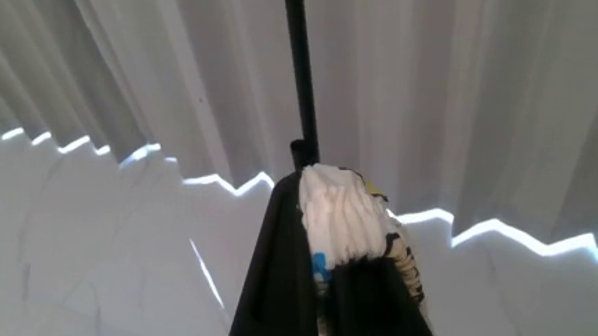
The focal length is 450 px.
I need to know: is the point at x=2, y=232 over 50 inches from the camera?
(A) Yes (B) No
A
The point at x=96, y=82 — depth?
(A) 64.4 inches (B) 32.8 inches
A
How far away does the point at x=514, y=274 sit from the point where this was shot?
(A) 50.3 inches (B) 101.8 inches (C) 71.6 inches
A
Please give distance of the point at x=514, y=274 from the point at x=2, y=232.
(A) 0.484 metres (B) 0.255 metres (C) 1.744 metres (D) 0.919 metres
C
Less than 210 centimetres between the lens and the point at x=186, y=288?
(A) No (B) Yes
B
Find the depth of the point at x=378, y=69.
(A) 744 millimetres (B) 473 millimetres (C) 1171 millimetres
C
